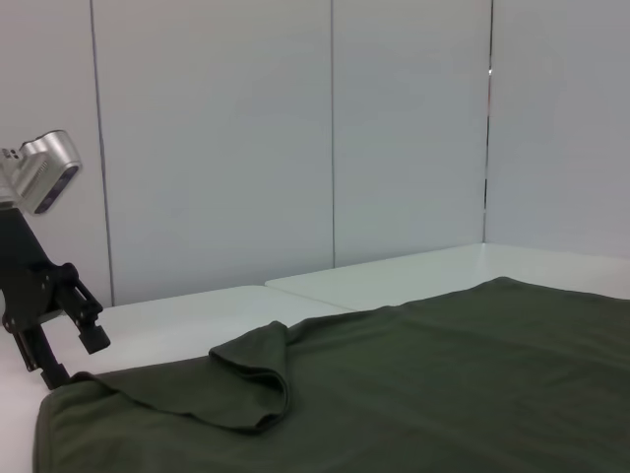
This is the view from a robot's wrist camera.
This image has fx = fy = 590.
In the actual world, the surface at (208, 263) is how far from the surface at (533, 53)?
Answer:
0.763 meters
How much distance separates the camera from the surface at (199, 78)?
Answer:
0.929 meters
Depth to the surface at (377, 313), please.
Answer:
0.744 meters
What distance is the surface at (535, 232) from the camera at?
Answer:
1.245 meters
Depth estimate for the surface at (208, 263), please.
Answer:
0.969 meters
